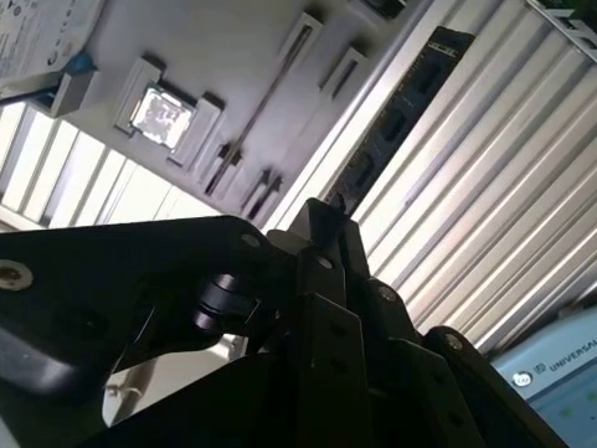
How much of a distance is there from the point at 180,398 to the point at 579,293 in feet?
1.399

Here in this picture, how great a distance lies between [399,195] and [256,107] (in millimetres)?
127

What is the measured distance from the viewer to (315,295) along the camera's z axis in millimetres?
101

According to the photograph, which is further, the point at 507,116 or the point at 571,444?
the point at 571,444

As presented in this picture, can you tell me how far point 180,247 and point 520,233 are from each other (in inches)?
13.99

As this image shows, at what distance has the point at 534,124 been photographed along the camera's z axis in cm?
35.5

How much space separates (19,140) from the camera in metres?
0.378

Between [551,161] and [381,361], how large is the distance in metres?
0.327

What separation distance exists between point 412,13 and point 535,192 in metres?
0.165

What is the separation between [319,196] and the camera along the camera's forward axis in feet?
1.247

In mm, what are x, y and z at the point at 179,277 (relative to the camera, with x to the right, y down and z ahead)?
(-23, 10, 95)

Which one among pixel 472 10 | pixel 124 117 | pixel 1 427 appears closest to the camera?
pixel 1 427

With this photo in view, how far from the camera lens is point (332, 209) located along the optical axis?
15.3 cm

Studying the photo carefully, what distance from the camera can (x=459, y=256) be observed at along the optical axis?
40.1 centimetres

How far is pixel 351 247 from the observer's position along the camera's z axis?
0.141m

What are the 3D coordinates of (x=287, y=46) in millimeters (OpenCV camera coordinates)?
(-7, -117, 330)

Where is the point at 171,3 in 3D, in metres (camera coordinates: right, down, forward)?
(-0.082, -0.143, 0.326)

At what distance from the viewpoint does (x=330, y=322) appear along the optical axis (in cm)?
9.3

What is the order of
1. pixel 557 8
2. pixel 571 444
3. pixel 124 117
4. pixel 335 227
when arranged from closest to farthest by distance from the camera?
pixel 335 227, pixel 557 8, pixel 124 117, pixel 571 444

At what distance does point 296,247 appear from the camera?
0.130m

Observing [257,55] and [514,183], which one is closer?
[257,55]

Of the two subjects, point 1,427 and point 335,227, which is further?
point 335,227

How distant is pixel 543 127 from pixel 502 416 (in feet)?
1.030
